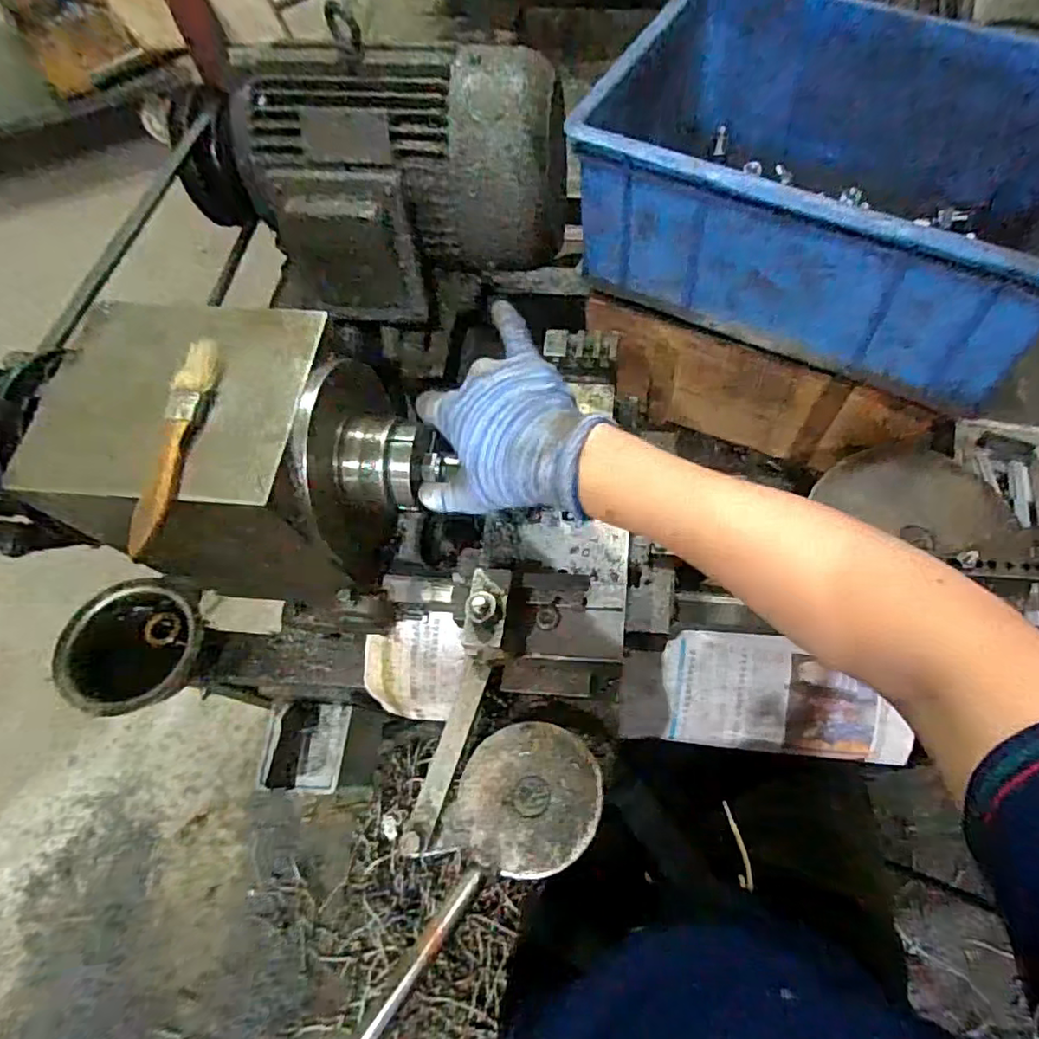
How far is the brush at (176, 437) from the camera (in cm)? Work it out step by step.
Opposite edges: (208, 339), (136, 560)
Real size parallel to the image plane ≈ 14.5 cm
Size in the image = √((208 − 136)² + (560 − 339)²) = 232 px
Focal length ≈ 600 px
Depth = focal length × real size ÷ size in the image = 600 × 14.5 ÷ 232 = 37.5 cm
